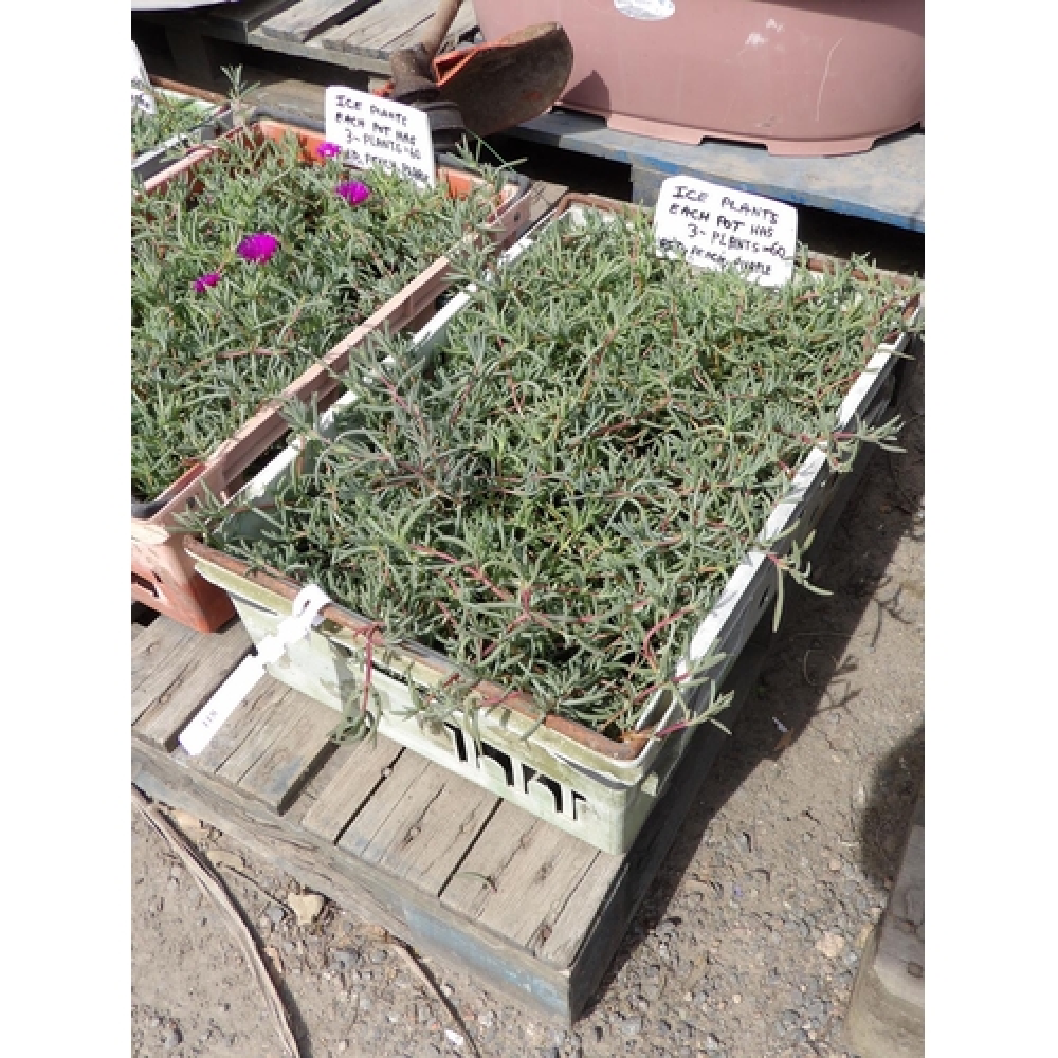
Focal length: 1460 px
Measure the plastic plant tray at (511, 728) to the wooden plank at (525, 881), straight line. Use centimetres. Leave out the unit.
=> 15.1
What's the depth to the white plastic tag at (252, 669) in centimetres? Leave out the unit.
=> 101.5
Is the gap between the camera and the red plastic container at (267, 426) smaller than 62 centimeters? Yes or no?
=> no
